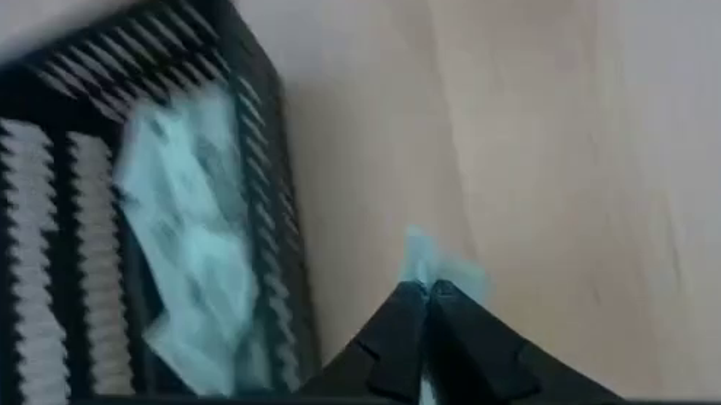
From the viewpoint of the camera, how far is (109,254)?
20.2 cm

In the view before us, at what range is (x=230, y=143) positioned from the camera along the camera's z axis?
168mm

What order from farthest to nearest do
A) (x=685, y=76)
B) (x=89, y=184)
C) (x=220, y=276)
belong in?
(x=89, y=184), (x=220, y=276), (x=685, y=76)

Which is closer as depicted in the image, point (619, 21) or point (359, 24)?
point (619, 21)

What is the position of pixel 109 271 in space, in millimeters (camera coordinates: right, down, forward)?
(-106, 30, 200)

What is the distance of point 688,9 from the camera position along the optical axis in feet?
0.481

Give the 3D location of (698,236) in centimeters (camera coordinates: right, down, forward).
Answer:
(10.1, 1.0, 13.7)

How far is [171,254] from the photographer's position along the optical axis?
185 millimetres

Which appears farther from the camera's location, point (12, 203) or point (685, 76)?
point (12, 203)

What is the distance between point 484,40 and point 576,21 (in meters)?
0.030

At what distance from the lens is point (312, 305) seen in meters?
0.175

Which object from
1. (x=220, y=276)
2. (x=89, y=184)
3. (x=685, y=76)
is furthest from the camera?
(x=89, y=184)

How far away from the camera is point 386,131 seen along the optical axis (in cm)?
17.7

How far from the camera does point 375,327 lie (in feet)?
0.259

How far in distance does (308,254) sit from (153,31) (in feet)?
0.312

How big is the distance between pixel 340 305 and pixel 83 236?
0.111 metres

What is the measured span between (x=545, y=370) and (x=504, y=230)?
0.097m

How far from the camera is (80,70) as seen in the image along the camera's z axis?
0.179m

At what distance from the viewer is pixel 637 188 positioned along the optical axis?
0.474ft

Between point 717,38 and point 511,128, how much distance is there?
66 millimetres

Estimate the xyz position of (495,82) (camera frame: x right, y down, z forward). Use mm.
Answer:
(47, -42, 165)

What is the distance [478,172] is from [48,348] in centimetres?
16.9

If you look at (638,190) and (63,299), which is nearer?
(638,190)
